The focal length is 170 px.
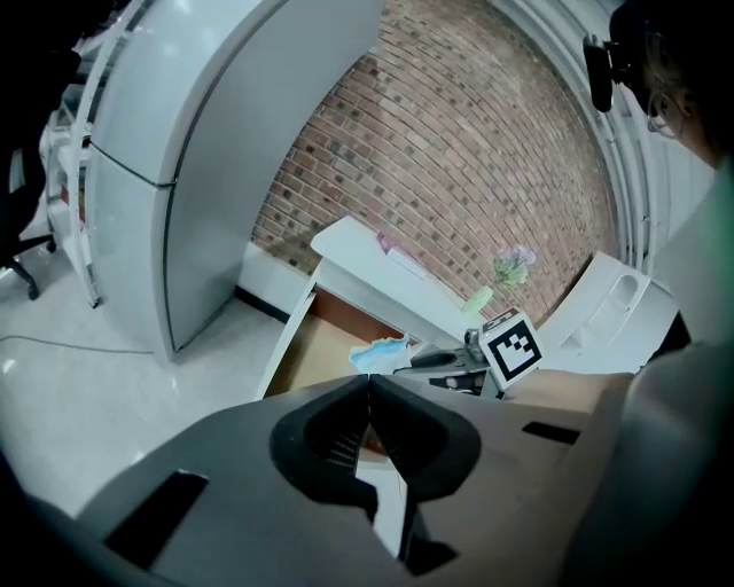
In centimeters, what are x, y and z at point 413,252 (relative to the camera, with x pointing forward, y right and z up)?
(91.3, 23.3, 20.8)

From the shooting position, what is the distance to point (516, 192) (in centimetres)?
74.0

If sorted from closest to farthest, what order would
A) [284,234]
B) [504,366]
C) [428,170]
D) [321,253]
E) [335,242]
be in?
1. [504,366]
2. [321,253]
3. [335,242]
4. [428,170]
5. [284,234]

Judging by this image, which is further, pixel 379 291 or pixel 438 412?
pixel 379 291

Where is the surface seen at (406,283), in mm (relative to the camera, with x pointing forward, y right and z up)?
(404, 85, 17)

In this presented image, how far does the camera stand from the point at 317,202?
76.0 centimetres

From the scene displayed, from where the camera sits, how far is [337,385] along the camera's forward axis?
3.53 inches

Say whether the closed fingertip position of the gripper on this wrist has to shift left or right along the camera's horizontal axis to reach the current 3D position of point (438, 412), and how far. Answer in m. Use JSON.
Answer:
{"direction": "right", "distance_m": 0.021}

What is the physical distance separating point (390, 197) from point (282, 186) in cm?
53.0

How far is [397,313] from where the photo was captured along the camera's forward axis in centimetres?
38.3

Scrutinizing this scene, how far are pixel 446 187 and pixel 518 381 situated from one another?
0.897 metres

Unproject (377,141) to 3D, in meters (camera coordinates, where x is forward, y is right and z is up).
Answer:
(0.641, 0.033, 0.684)

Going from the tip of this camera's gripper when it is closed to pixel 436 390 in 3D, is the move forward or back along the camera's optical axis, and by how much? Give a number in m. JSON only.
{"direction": "back", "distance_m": 0.027}

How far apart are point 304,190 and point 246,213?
290 mm

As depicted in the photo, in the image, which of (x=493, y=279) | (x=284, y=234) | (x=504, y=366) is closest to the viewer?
(x=504, y=366)

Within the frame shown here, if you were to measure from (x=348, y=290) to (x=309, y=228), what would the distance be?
0.618 m

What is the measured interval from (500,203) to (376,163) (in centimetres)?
72.2

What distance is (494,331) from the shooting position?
165mm

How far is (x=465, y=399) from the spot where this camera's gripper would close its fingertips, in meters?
0.055

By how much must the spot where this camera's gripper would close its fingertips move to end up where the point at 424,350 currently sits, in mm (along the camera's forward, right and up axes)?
(344, 143, -113)

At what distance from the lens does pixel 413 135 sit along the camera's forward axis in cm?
62.8

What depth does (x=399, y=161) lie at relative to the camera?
688 mm

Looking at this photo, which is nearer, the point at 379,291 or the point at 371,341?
the point at 379,291

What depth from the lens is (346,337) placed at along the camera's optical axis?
0.488m

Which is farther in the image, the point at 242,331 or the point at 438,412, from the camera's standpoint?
the point at 242,331

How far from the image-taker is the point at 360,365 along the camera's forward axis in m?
0.220

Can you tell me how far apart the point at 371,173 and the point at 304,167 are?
31.5cm
